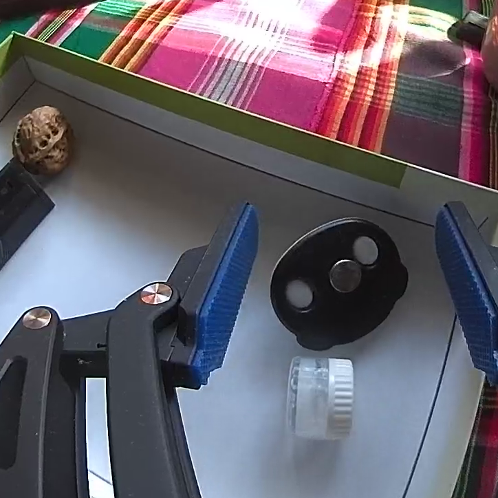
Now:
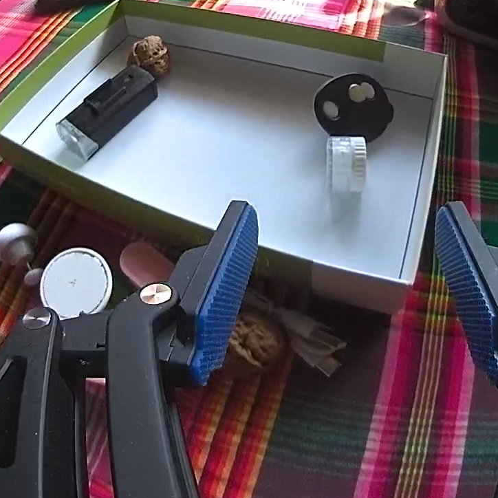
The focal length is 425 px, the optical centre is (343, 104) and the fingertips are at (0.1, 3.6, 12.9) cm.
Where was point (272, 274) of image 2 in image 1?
out of view
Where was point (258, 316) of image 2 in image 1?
out of view
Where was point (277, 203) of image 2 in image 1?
[212, 432]
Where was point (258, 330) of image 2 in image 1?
out of view
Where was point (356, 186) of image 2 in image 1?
[334, 435]
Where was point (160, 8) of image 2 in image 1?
[65, 56]
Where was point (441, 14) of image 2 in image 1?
[491, 66]
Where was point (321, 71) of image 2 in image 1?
[297, 177]
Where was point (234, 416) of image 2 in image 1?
out of view
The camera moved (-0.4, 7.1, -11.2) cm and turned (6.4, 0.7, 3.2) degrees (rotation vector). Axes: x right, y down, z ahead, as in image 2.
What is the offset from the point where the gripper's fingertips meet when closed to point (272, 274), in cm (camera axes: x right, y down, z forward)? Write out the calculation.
Match in image 1: out of view, so can't triangulate
Depth by eye ≈ 16.2 cm
Right of the camera ≈ -2.9 cm
Down from the camera ≈ 7.0 cm
From the fingertips = (right, down, depth) - fingertips = (-2.9, 7.0, 16.2) - (0.1, 3.6, 12.9) = (-3.0, 3.4, 3.3) cm
Between the fingers? no
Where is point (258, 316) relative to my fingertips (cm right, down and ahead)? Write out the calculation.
Match in image 1: out of view, so can't triangulate
Depth by eye ≈ 14.3 cm
Right of the camera ≈ -3.2 cm
Down from the camera ≈ 8.0 cm
From the fingertips = (right, down, depth) - fingertips = (-3.2, 8.0, 14.3) - (0.1, 3.6, 12.9) = (-3.3, 4.4, 1.4) cm
Between the fingers? no
